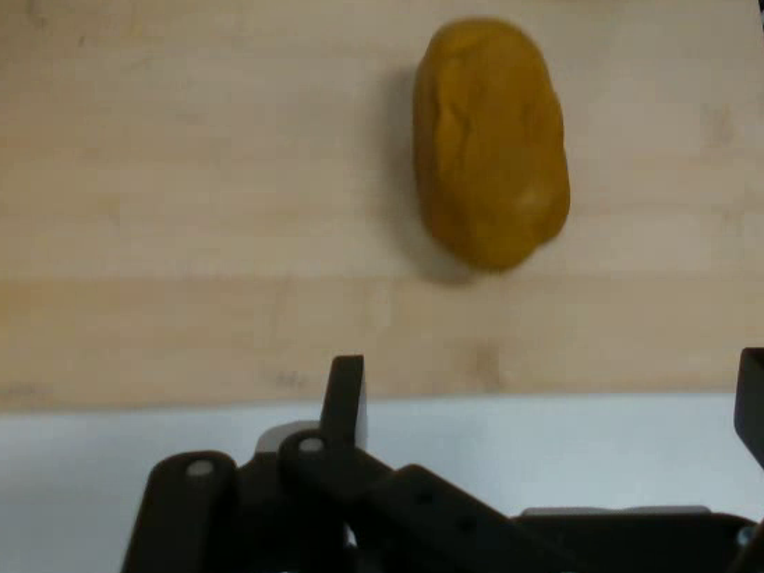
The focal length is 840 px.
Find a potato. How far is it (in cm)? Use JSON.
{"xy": [492, 142], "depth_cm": 27.6}
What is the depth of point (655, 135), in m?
0.34
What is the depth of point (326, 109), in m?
0.33
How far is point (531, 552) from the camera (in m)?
0.10
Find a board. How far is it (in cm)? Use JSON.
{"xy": [172, 198], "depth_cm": 31.4}
